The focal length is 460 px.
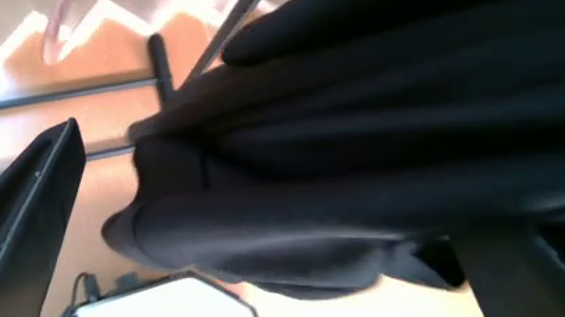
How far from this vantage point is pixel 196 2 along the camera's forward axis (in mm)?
1136

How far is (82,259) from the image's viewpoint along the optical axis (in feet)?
3.246

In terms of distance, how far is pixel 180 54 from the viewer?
116.2 cm

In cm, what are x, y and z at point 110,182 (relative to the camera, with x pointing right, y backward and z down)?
(-41.0, -103.5, 5.7)

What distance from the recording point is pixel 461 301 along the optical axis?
1.352 m

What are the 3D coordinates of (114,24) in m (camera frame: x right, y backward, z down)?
(-0.433, -1.113, -0.350)

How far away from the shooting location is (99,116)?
1.064 meters

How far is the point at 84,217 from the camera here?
1.004m

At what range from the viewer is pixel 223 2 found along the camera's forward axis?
1.144 metres

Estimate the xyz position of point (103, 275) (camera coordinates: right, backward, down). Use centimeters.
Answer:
(-41.3, -100.2, 27.2)

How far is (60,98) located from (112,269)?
1.414 feet

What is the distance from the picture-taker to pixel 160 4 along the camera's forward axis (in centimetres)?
106.9

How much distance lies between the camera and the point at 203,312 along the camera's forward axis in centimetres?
88.4
